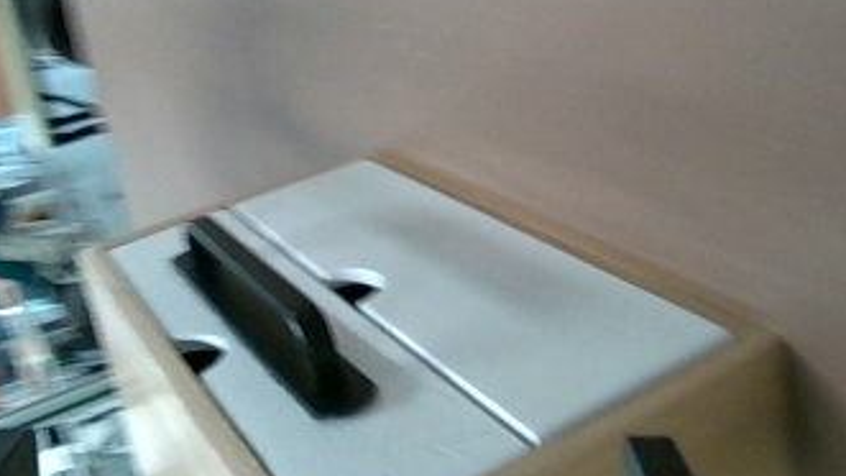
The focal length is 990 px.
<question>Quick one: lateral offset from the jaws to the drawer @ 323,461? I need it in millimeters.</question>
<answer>17 millimeters to the left</answer>
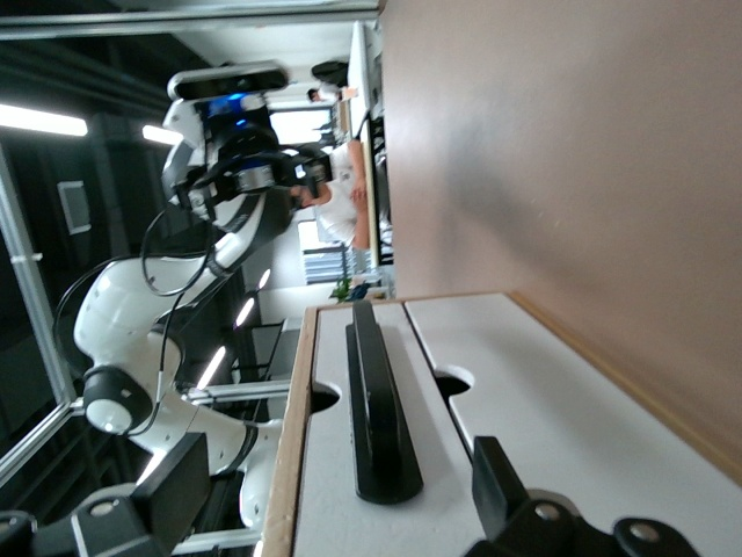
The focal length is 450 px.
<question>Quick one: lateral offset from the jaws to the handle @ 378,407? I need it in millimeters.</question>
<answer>13 millimeters to the right</answer>
